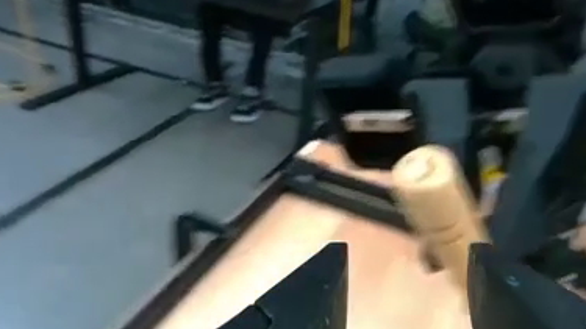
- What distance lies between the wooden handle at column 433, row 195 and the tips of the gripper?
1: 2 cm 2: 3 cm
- 2
